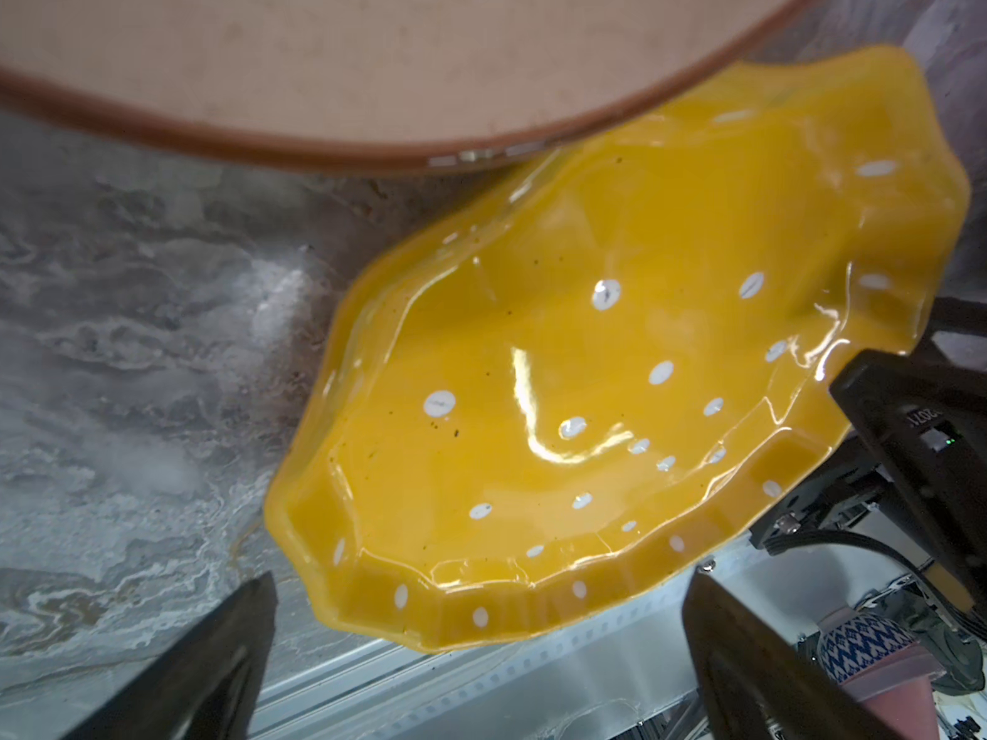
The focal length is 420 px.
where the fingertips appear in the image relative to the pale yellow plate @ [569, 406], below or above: Below
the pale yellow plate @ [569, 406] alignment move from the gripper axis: Right: 2.8 centimetres; up: 2.0 centimetres
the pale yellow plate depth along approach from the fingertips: 4.3 centimetres
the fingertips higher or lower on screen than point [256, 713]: Higher
